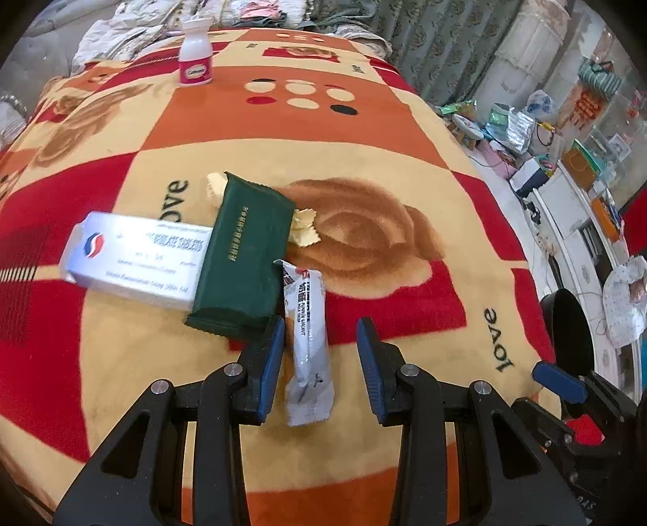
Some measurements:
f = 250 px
- Tell me the depth offset from the spot at (117,242) to the spot at (458,120). (in cm)
- 121.4 cm
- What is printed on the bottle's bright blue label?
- The label is pink, not blue.
- Which is further off, the blanket at (121,364) or the spot at (421,65)?
- the spot at (421,65)
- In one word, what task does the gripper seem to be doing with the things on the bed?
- Grasping
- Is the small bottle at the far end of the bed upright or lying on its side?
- Standing upright
- Range to the green packet at (246,259)? (in cm)
- 12.0 cm
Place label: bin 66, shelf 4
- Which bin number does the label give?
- The label gives bin 66.
- Please tell me the depth of the silver sachet at (308,348) as seen from the camera. (in cm)
- 10.8 cm
